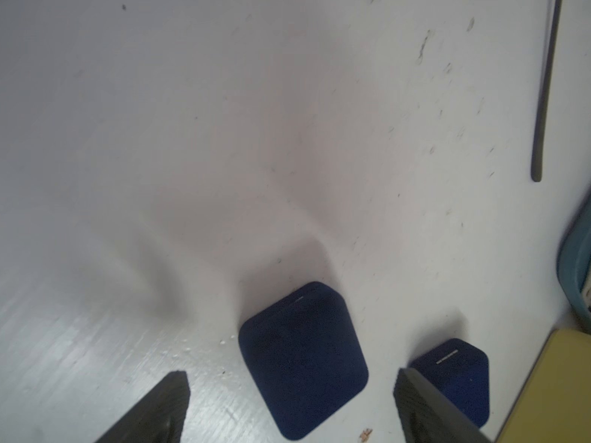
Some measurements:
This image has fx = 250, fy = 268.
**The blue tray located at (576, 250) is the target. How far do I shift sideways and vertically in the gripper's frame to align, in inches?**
Move 10.3 inches to the right and 0.9 inches down.

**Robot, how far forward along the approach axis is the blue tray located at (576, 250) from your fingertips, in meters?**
The blue tray located at (576, 250): 0.129 meters.

